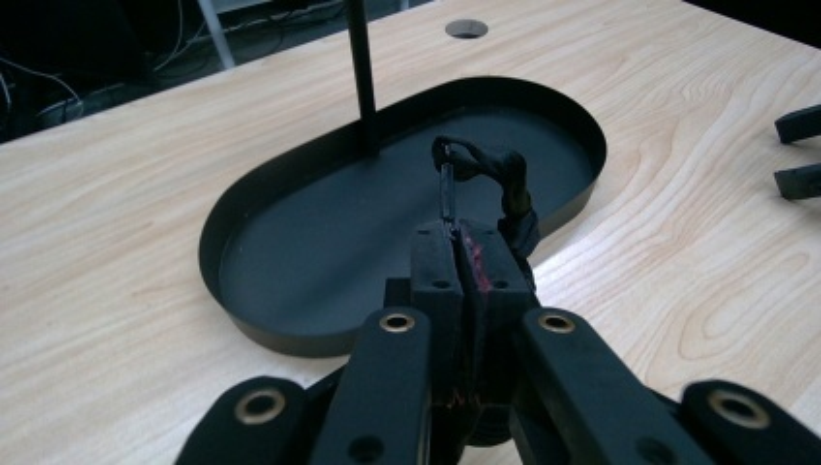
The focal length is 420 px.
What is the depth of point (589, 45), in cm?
44.8
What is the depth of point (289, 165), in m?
0.31
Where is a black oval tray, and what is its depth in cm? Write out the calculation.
Position in the image: (312, 221)
Edges: (223, 306), (572, 101)
Size in pixels = √((572 − 223)² + (306 − 101)²) = 405 px
Actual size ≈ 29.8 cm
Distance = focal length × actual size / size in pixels = 420 × 29.8 / 405 = 30.9 cm
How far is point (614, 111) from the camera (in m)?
0.37
